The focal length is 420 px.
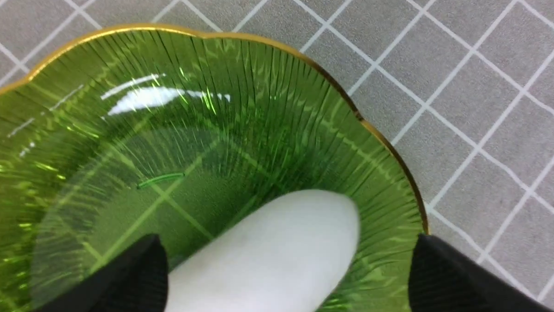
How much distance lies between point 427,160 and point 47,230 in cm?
19.3

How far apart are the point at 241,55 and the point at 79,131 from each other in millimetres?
90

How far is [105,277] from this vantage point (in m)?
0.090

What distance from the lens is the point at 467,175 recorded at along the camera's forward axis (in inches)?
7.91

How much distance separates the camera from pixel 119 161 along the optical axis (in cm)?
22.0

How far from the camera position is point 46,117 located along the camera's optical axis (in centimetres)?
20.4

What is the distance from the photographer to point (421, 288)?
4.33 inches

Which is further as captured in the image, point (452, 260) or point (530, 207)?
point (530, 207)

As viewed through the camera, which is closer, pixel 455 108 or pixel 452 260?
pixel 452 260

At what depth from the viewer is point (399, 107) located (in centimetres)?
20.6

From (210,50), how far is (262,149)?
0.055 m

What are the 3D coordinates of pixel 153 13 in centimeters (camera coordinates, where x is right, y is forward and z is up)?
(-6.4, 21.7, 7.3)

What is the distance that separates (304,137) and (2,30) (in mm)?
160

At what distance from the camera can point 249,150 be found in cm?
21.7

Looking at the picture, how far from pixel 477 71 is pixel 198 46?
0.139 metres

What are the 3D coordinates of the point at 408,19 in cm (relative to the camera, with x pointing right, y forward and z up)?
(6.7, 21.6, 7.0)

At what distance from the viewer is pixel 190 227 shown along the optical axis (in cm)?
21.9

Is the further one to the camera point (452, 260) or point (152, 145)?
point (152, 145)

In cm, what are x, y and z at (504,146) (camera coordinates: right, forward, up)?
(11.2, 20.5, 0.5)

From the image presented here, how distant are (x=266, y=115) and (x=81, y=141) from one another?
0.094 metres

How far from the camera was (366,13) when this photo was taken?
21.5 centimetres
